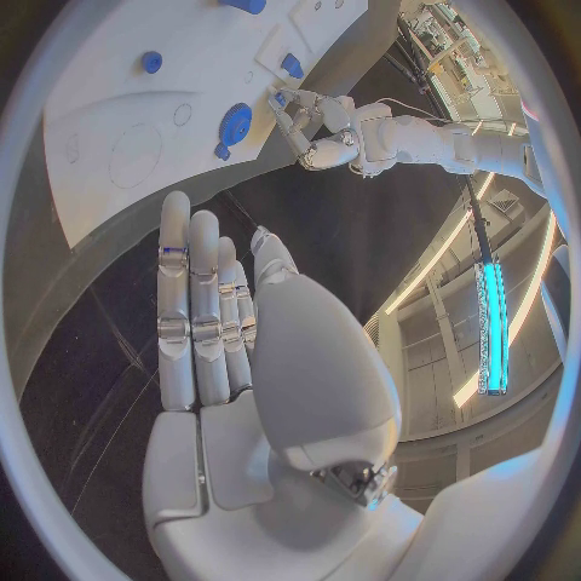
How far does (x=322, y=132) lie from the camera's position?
22.94 inches

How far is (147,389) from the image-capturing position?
0.48m

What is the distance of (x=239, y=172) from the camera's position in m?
0.36

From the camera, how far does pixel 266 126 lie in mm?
285

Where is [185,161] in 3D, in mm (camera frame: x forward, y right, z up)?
(179, -140, 145)

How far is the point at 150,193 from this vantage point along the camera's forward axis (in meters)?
0.16

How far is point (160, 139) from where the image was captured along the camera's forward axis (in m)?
0.12

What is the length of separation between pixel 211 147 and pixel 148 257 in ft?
2.10

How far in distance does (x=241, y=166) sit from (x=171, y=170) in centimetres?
21.8

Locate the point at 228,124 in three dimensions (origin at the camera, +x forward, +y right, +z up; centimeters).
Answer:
(17.8, -8.0, 18.7)

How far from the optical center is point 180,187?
0.712 ft

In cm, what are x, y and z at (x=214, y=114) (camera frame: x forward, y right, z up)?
(15.6, -9.2, 18.4)

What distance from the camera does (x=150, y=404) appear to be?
0.48 meters

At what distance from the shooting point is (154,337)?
1.804 ft
